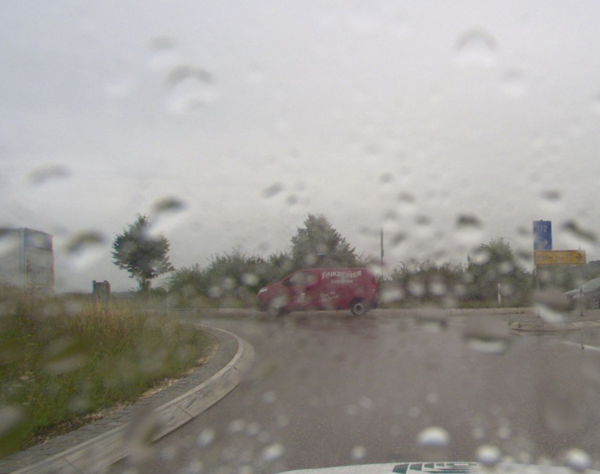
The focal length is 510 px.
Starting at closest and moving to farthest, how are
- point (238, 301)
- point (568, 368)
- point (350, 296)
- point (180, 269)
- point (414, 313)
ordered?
1. point (568, 368)
2. point (350, 296)
3. point (414, 313)
4. point (238, 301)
5. point (180, 269)

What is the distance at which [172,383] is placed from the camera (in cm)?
704

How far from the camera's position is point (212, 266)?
34.9 metres

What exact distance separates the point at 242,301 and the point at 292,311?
8521mm

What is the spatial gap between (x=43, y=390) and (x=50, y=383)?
0.97 meters

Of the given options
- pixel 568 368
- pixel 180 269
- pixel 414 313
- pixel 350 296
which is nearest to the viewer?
pixel 568 368

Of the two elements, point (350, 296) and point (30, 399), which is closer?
point (30, 399)

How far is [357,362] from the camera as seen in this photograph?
343 inches

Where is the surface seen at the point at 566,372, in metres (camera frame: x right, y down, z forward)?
(3.95, 2.00, 6.91)

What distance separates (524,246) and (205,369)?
10906 mm

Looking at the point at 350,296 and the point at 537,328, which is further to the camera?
the point at 350,296

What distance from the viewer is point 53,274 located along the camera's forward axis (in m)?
24.6

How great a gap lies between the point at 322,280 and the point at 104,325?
11879 millimetres

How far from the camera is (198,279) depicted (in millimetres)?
34707

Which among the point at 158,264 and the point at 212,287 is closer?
the point at 212,287

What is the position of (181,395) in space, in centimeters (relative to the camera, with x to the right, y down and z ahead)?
(-126, 177, 618)

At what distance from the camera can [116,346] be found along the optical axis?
897 centimetres

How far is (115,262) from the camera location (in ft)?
126

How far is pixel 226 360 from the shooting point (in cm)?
862

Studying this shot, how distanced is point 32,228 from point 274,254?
17.9m

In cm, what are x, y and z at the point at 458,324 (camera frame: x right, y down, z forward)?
(488, 266, 1515)

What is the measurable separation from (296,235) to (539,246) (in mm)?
17979

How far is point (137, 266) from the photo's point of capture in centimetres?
3891
